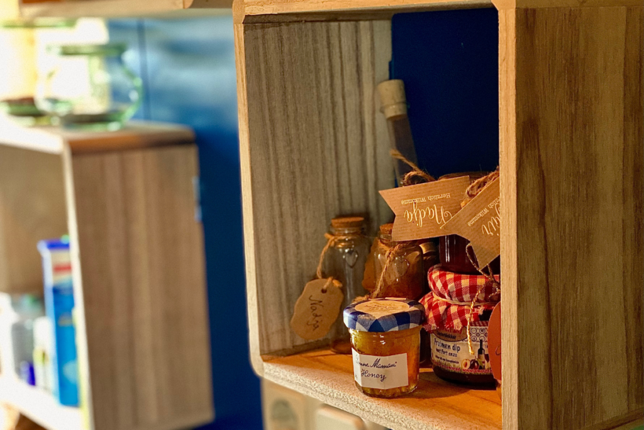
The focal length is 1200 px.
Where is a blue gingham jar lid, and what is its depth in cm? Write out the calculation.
Position in the image: (383, 315)
Edges: (344, 316), (424, 313)
Apparent span = √((424 − 344)² + (316 − 313)²) = 80 px
Physical span ≈ 4.4 cm
Distance = focal length × physical span ÷ apparent span = 1200 × 4.4 ÷ 80 = 66.0 cm
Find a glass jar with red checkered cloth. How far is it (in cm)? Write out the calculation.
Position in the image: (460, 325)
Edges: (455, 273), (465, 383)
Apparent span = √((465 − 455)² + (383 − 273)²) = 110 px
Physical span ≈ 6.0 cm
Distance = focal length × physical span ÷ apparent span = 1200 × 6.0 ÷ 110 = 65.5 cm
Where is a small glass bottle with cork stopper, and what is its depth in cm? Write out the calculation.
Position in the image: (346, 269)
Edges: (341, 353), (349, 216)
Apparent span = √((349 − 341)² + (353 − 216)²) = 137 px
Physical span ≈ 8.4 cm
Distance = focal length × physical span ÷ apparent span = 1200 × 8.4 ÷ 137 = 73.6 cm
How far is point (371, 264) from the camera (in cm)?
72.1
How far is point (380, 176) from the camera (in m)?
0.76
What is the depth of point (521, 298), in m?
0.57
